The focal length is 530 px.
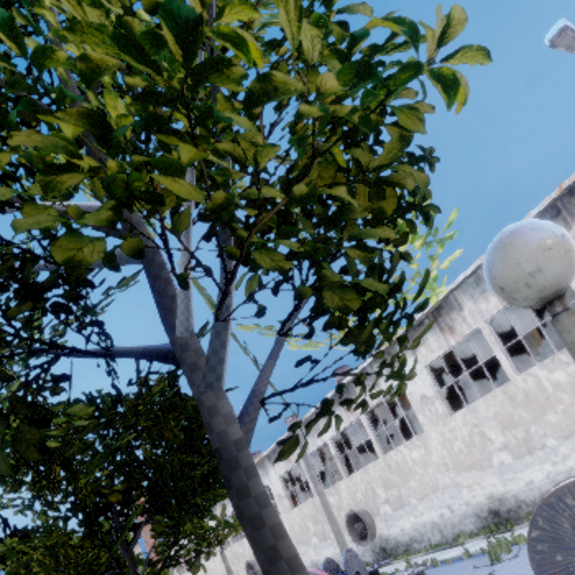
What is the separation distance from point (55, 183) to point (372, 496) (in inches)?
1176

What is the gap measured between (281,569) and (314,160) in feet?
6.75

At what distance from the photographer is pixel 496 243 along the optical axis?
194 centimetres

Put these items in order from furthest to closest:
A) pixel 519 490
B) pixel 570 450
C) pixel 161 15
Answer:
pixel 519 490 > pixel 570 450 > pixel 161 15

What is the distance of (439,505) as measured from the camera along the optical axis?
24477 millimetres

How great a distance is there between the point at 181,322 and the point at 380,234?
57.3 inches

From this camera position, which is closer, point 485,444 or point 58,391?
point 58,391

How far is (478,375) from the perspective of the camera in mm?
43388

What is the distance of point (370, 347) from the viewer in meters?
3.98

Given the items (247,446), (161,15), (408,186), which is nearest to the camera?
(161,15)

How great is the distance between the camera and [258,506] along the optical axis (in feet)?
9.21

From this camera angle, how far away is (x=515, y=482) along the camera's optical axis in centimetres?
2093

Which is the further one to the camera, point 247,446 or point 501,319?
point 501,319

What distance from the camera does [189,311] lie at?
3346 millimetres

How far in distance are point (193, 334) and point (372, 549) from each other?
99.9 ft

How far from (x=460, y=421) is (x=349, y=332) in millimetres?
21258

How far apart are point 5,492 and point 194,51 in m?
9.45

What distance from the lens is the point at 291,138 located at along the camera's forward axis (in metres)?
2.11

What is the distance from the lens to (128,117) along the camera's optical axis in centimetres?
231

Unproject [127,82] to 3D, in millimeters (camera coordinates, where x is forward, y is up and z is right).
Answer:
(2170, 756, -614)

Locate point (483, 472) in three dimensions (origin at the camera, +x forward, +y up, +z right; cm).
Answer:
(2221, -825, 868)

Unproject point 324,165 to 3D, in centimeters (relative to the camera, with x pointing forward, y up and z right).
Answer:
(281, 59, 19)

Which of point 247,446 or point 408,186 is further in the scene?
point 247,446
